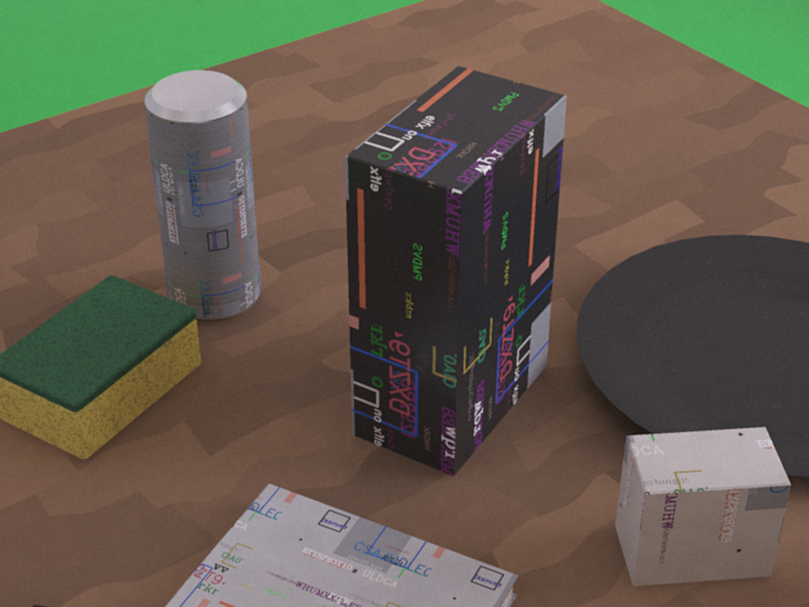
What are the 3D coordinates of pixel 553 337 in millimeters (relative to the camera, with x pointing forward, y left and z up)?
(808, -83, -19)

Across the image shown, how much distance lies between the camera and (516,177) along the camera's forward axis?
66.7 centimetres

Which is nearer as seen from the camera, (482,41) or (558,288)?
(558,288)

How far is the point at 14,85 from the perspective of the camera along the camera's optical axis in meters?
2.698

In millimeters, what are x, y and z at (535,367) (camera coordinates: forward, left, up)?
(772, -69, -34)

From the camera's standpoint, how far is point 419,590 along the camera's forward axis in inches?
25.23

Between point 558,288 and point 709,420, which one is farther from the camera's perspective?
point 558,288

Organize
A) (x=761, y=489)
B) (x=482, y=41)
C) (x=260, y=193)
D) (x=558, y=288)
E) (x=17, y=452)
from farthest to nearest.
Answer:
1. (x=482, y=41)
2. (x=260, y=193)
3. (x=558, y=288)
4. (x=17, y=452)
5. (x=761, y=489)

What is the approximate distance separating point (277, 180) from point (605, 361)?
10.93 inches

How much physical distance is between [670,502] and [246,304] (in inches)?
11.50

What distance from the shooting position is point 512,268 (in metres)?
0.698

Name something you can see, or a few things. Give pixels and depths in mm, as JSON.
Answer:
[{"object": "sponge", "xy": [97, 365], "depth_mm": 728}]

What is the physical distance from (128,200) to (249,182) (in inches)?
6.52

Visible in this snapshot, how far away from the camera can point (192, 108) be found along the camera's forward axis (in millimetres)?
743

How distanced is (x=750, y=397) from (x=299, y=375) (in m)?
0.239

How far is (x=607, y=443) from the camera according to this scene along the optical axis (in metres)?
0.738

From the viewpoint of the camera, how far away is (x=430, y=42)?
1.102 meters

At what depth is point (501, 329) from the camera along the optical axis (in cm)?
71.1
